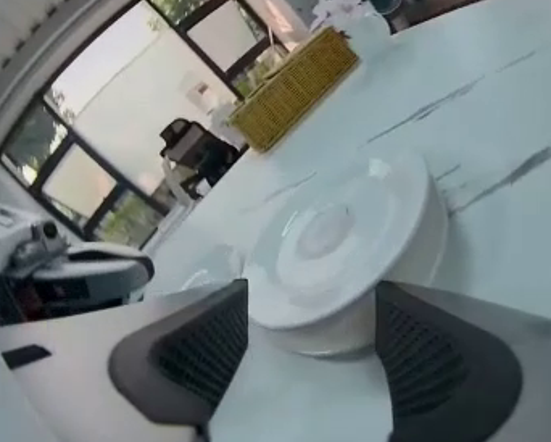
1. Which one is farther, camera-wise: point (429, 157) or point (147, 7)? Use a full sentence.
When point (429, 157) and point (147, 7) are compared by camera distance, the farther is point (147, 7).
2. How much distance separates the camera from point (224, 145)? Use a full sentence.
Seen from the camera, point (224, 145) lies at a depth of 2.22 meters.
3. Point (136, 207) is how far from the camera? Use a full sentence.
In this image, the depth of point (136, 207) is roughly 2.85 meters.
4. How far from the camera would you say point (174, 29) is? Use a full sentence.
Point (174, 29) is at a depth of 2.27 meters.
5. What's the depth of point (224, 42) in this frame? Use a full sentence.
Point (224, 42) lies at roughly 2.52 meters from the camera.
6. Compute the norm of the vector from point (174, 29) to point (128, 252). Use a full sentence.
Point (128, 252) lies at a distance from point (174, 29) of about 3.22 meters.
